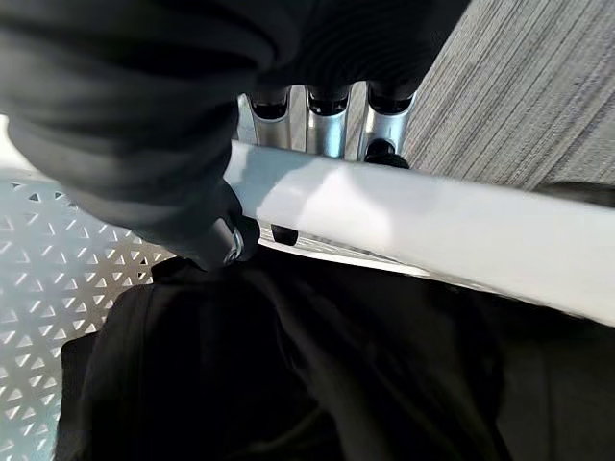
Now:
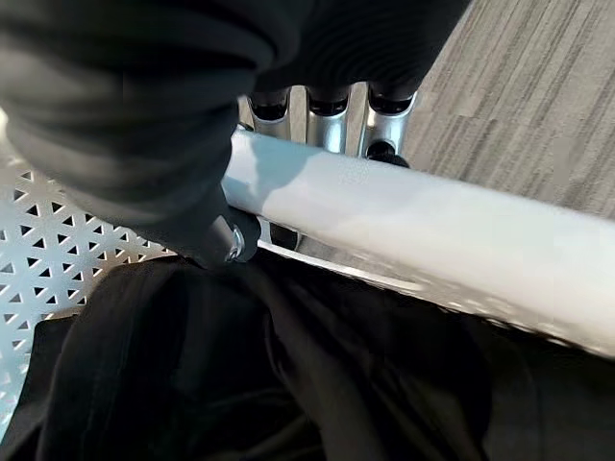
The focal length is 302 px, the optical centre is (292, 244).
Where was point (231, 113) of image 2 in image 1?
on the gripper
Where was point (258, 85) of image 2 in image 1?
on the gripper
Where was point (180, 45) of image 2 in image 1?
on the gripper
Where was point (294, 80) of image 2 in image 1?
on the gripper
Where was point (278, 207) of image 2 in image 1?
moved
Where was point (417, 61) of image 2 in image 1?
on the gripper
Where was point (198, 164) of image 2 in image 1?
on the gripper
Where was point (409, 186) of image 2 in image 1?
moved
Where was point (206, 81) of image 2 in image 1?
on the gripper
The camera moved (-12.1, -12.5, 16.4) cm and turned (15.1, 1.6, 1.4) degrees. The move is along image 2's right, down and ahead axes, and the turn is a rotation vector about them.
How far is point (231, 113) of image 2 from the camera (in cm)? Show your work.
Match in image 1: it moves with the camera, so can't triangulate
Depth by eye ≈ 5.7 cm
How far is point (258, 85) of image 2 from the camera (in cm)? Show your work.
Match in image 1: it moves with the camera, so can't triangulate
Depth by eye ≈ 8.0 cm
